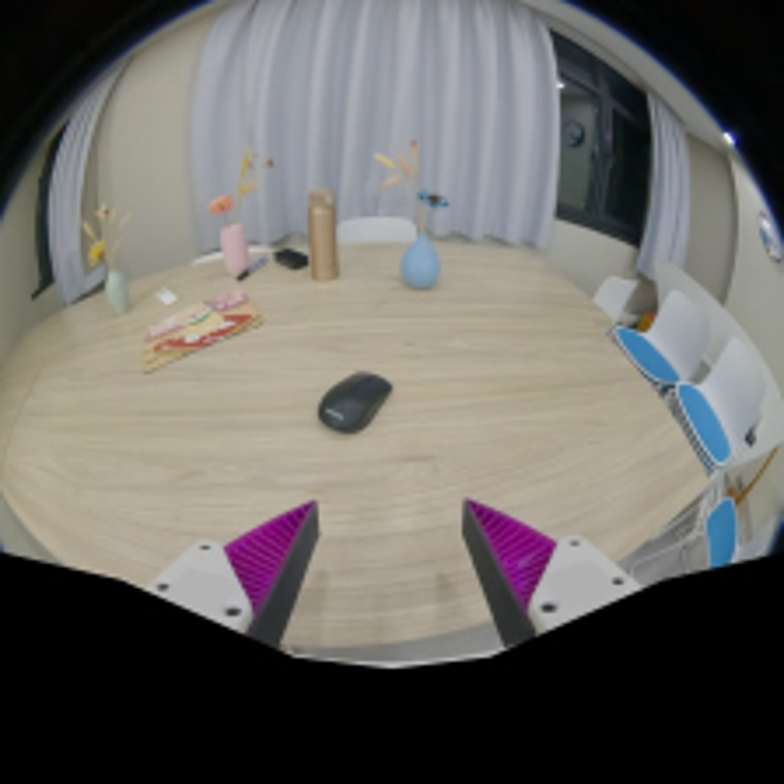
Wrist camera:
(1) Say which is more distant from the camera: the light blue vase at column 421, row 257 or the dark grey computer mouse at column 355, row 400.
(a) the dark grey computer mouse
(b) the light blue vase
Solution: b
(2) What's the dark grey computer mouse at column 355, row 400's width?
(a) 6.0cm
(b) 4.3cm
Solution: a
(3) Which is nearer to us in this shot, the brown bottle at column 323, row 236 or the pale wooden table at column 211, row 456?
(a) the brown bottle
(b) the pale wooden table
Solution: b
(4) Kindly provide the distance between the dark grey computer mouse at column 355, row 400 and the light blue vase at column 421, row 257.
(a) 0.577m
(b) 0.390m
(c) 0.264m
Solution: b
